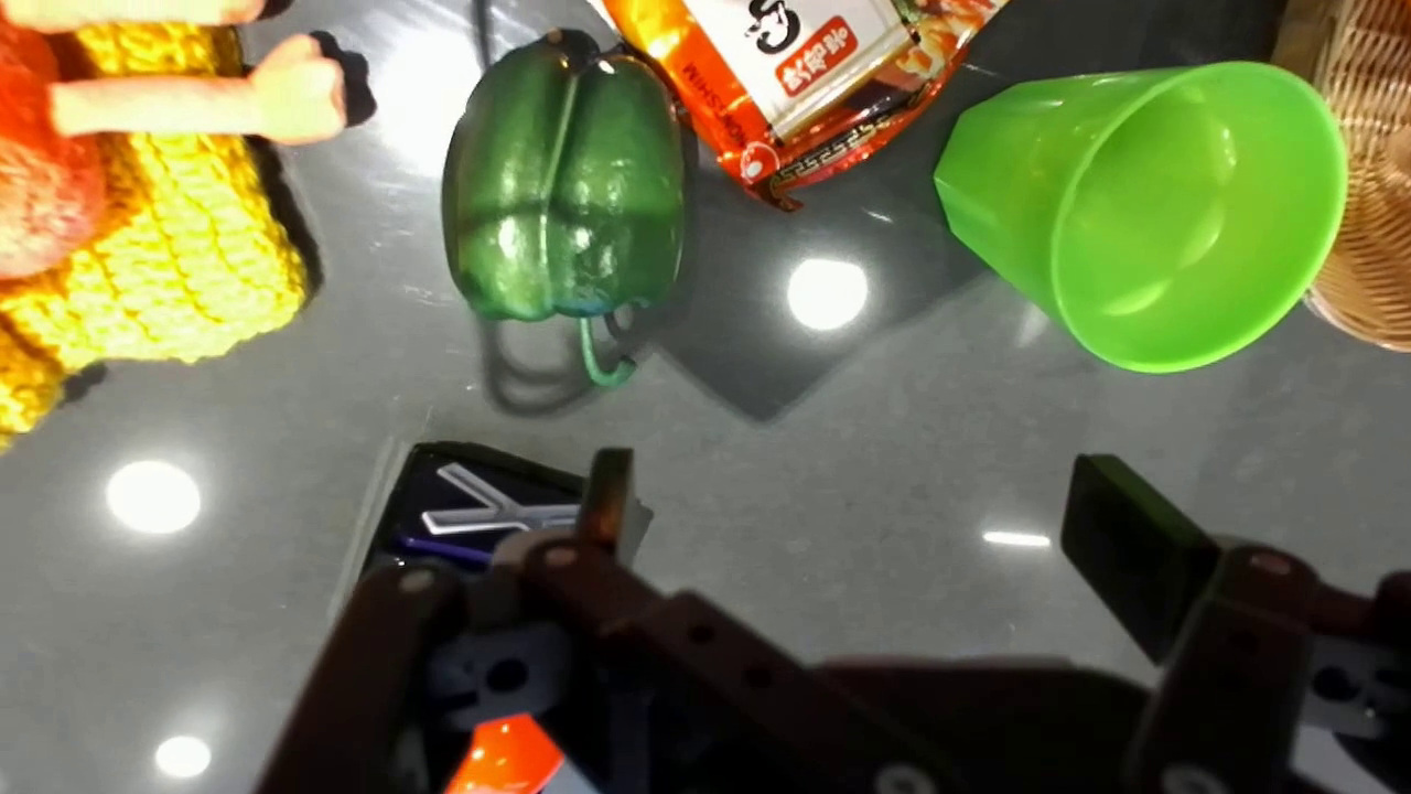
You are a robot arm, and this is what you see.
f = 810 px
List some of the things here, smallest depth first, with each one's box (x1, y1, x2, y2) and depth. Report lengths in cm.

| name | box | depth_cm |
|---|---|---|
| doll | [0, 0, 347, 280] | 22.6 |
| green bell pepper | [442, 31, 686, 386] | 23.2 |
| green plastic cup | [935, 62, 1348, 373] | 26.9 |
| orange snack packet | [604, 0, 1006, 210] | 27.6 |
| yellow knitted cloth | [0, 25, 306, 448] | 27.9 |

